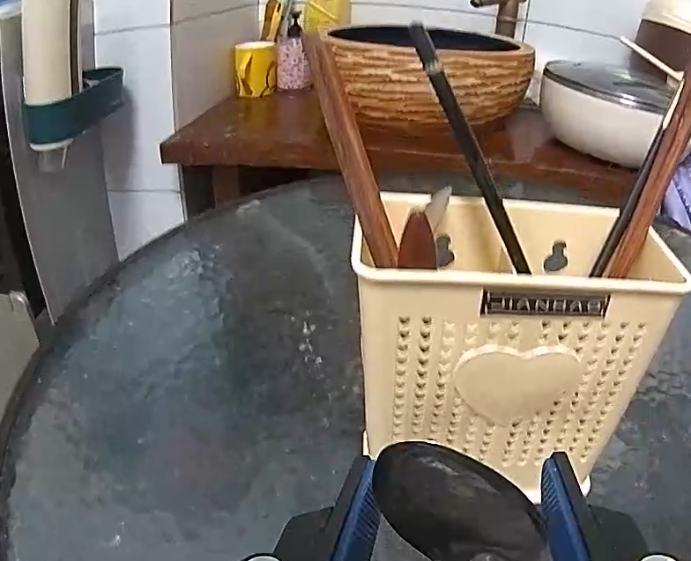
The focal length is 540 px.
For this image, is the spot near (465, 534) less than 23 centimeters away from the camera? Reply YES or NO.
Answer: YES
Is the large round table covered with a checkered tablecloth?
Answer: No, its dark surface is bare of any tablecloth.
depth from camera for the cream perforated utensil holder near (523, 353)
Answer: 21.3 centimeters
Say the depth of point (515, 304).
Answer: 19.8 centimeters
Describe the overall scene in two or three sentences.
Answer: A cream plastic holder with a raised heart on its front stands on a dark round table, with several utensils sticking out of it. Behind it, a brown counter against a white tiled wall holds a textured basin, a yellow mug and a lidded white pot. A gripper with blue and black fingers reaches in from the bottom, with a dark rounded object between them.
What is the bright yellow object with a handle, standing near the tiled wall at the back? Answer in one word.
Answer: Mug
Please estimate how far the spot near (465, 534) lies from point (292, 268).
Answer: 39.8 centimeters
